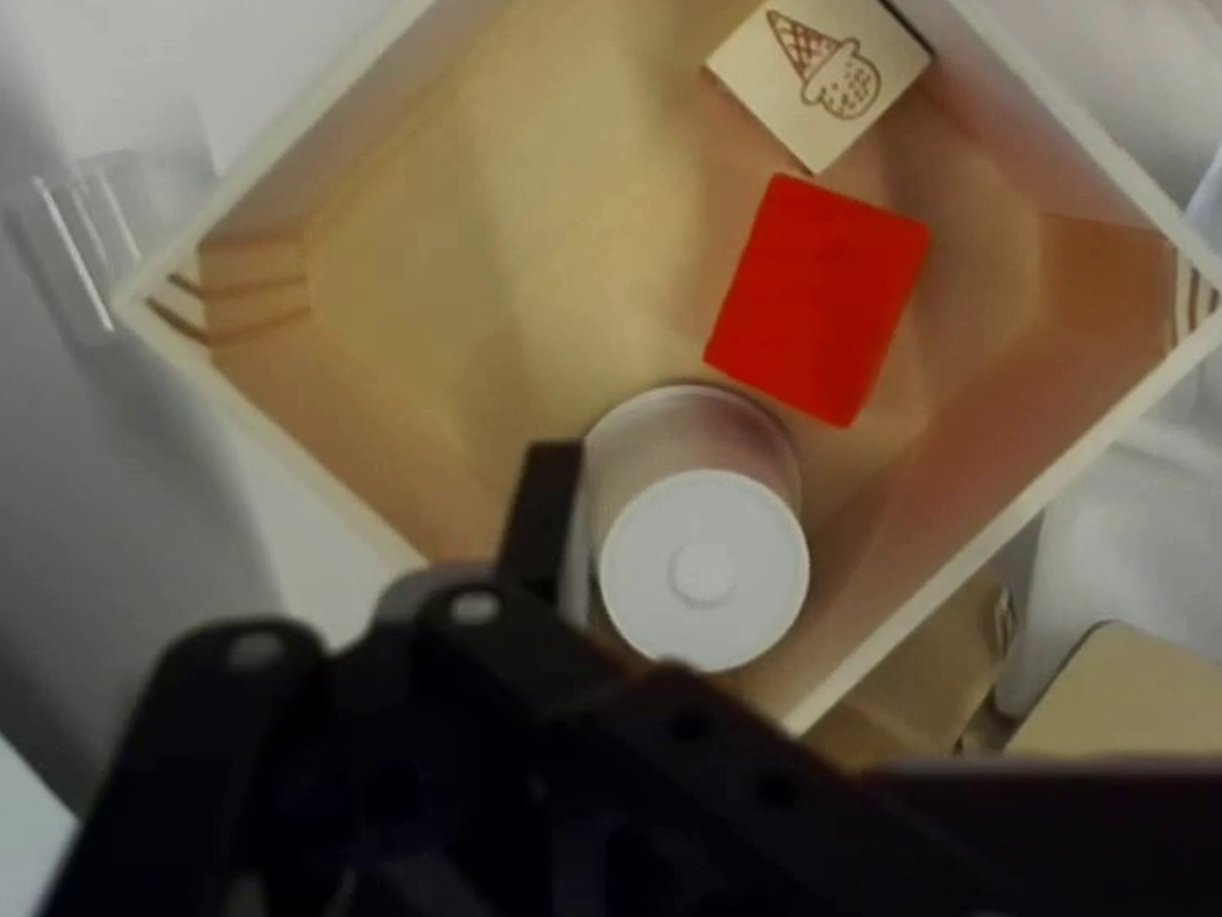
To reach the pale block @ x=818, y=59, does the small wooden box @ x=440, y=225 need to go left or right, judging by the image?
(A) left (B) right
B
Left or right: in which direction does the red block @ x=814, y=299 need to move to be horizontally centred, with the camera kept still?
(A) left (B) right
A
Vertical direction only, in the image: which way is the pale block @ x=818, y=59 from the small wooden box @ x=440, y=225, up or down?
(A) down (B) up
B
Moving the upright white cylinder horizontally to reach the small wooden box @ x=440, y=225: right or left?
(A) left (B) right
A
If the gripper fingers can only open to 60 millimetres, is the red block @ x=814, y=299 too wide to fit between them?
(A) Yes (B) No
B
If the small wooden box @ x=440, y=225 were slid to the upright white cylinder, which way would it move in the image, down or up?
(A) down (B) up
A
Down or up: in the picture, where is the pale block @ x=818, y=59 compared with the red block @ x=814, y=299?
(A) up (B) down
A
